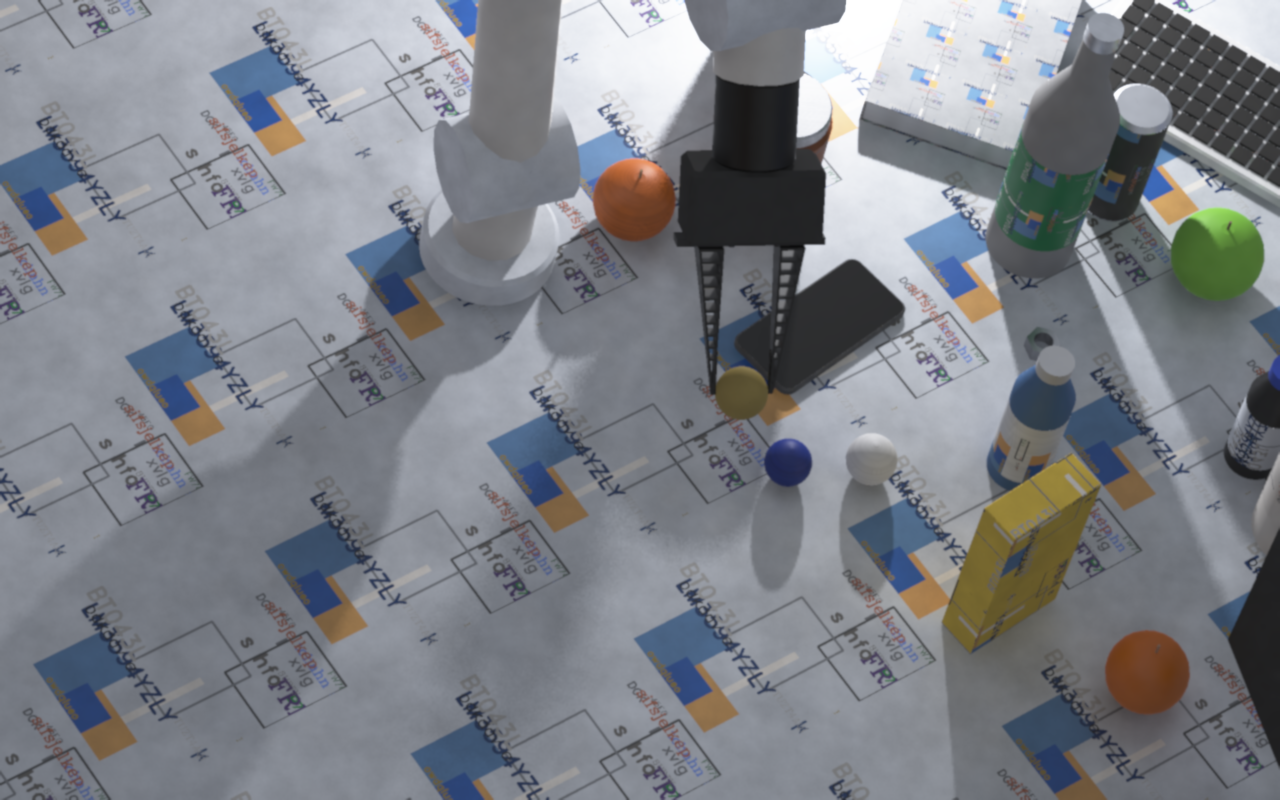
Input: Calculate the distance from the spot at (706, 144) to the ball at (788, 462). (Unit: m) Digits only.
Output: 0.35
Input: Any idea how far the nut at (1039, 337) is from the bottle at (1033, 419) in m? Digits only.
Output: 0.19
Input: The bottle at (1033, 419) is how far from the camera in m? Digits only.
Output: 4.26
